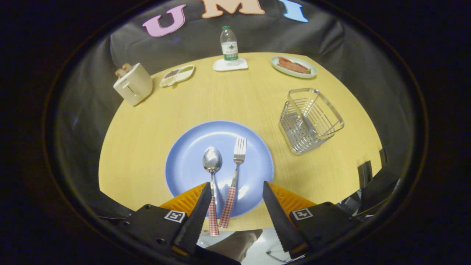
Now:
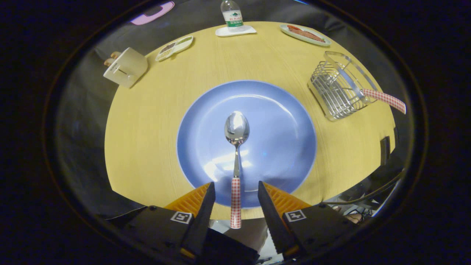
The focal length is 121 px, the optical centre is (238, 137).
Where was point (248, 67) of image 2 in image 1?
[232, 107]
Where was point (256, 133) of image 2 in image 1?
[226, 163]
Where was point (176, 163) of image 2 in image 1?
[163, 179]
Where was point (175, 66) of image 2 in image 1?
[175, 96]
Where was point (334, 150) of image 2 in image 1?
[297, 180]
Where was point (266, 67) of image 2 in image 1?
[247, 107]
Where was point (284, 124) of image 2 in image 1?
[250, 158]
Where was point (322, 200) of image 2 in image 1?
hidden
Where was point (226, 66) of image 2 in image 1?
[214, 104]
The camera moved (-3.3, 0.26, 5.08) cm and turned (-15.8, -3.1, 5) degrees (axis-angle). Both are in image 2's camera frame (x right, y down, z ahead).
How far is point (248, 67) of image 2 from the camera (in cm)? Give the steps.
In image 1: (232, 107)
Lens distortion: too large to triangulate
Depth by eye ≈ 20.8 cm
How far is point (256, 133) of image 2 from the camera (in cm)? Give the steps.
In image 1: (226, 163)
Lens distortion: too large to triangulate
Depth by eye ≈ 17.2 cm
